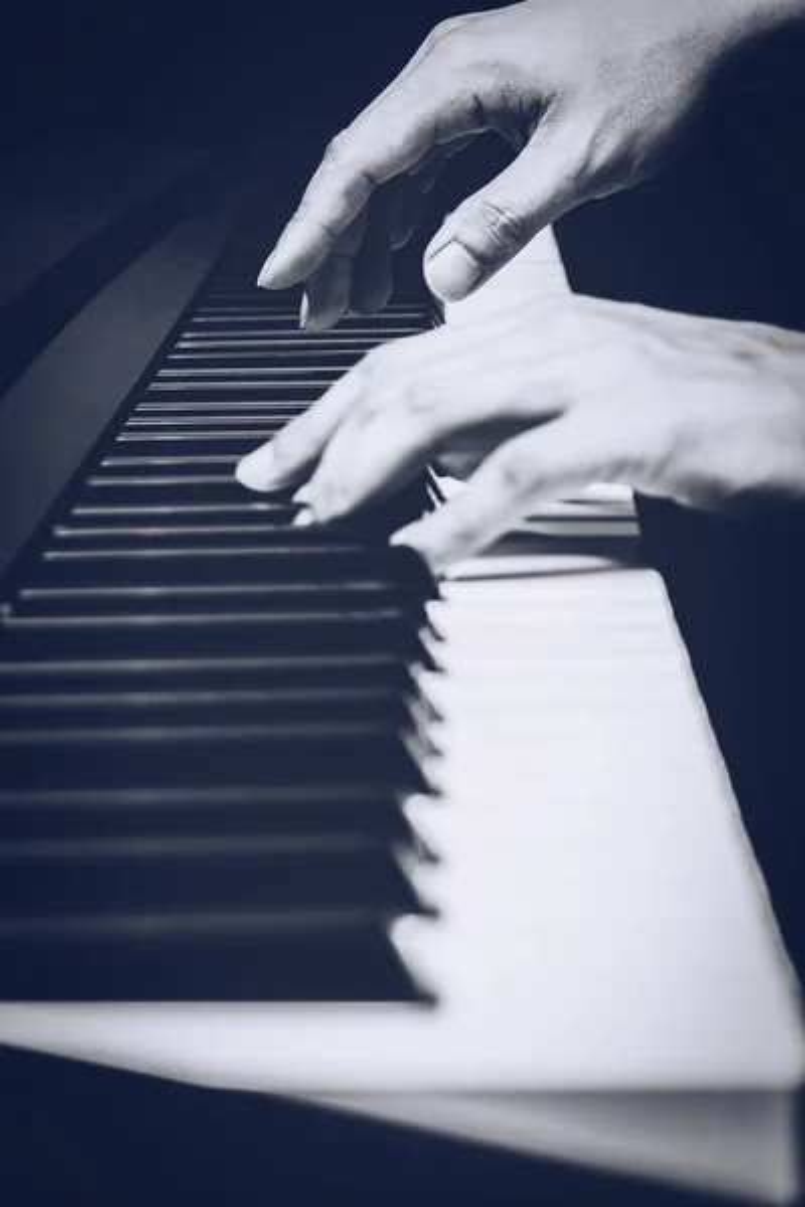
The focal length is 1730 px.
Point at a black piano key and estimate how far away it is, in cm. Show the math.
Position in the image: (216, 598)
Endpoints: (11, 606), (417, 598)
Size in pixels = √((417 - 11)² + (606 - 598)²) = 406 px
Physical size ≈ 9.2 cm
Distance = focal length · physical size / size in pixels = 1730 · 9.2 / 406 = 39.2 cm
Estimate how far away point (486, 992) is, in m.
0.307
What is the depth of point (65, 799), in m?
0.345
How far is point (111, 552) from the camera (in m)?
0.407
